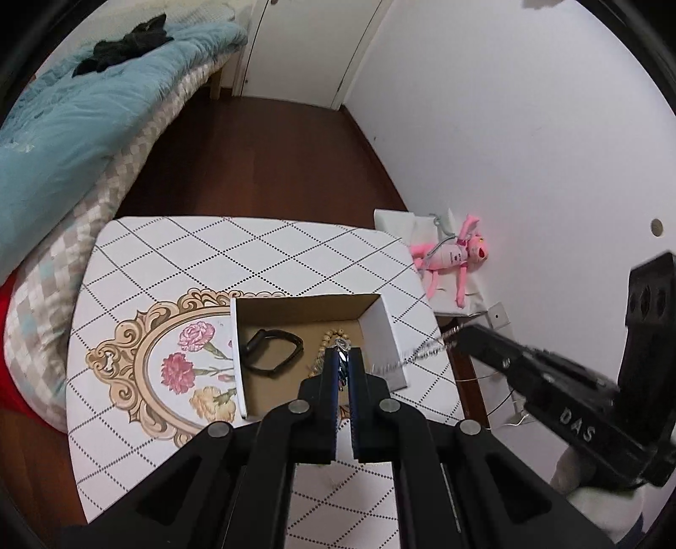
how far past the surface at x=361, y=453 is the surface at x=176, y=265, depth-wise
No need to be exact. Tell me briefly.
=> Around 24 centimeters deeper.
Of the surface at x=524, y=243 and the open cardboard box at x=374, y=334, which has the smaller depth? Answer in a sentence.
=> I'd say the open cardboard box at x=374, y=334.
depth of the patterned table at x=254, y=261
No need to be exact. Tell me briefly.
=> 36 centimeters or so.
farther from camera: the surface at x=380, y=93 or the surface at x=181, y=305? Answer in a sentence.
=> It would be the surface at x=380, y=93.
How much distance lies between the patterned table at x=254, y=261 and the open cardboard box at x=374, y=334, point to point? No need to be exact. Tell me briefly.
=> ~20 centimeters
Can you tell how far the surface at x=368, y=94 is from the camera? No need to be exact. Answer in a sentence.
=> It's about 148 centimeters away.
How far off is the surface at x=254, y=88 from whoever took this picture? No need to be exact. Answer in a sentence.
=> Its depth is about 152 centimeters.
